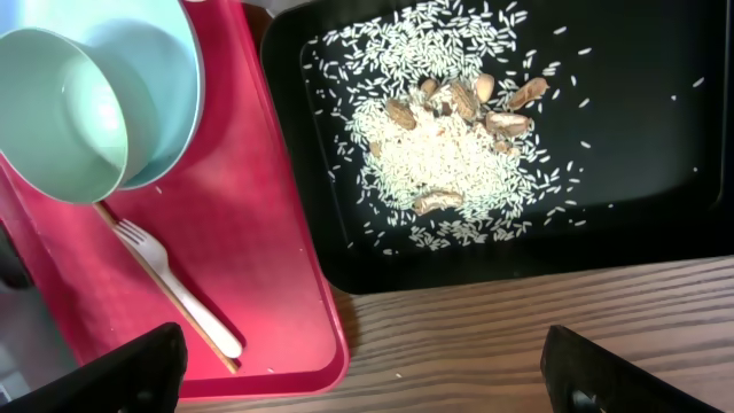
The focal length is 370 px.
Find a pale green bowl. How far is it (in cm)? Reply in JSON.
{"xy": [77, 127], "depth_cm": 30.6}
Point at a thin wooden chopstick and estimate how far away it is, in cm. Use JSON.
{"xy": [110, 221], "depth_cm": 32.8}
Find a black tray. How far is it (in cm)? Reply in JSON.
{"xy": [658, 39], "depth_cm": 21.2}
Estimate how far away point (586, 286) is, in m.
0.269
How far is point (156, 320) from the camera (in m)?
0.363
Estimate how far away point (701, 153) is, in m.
0.226
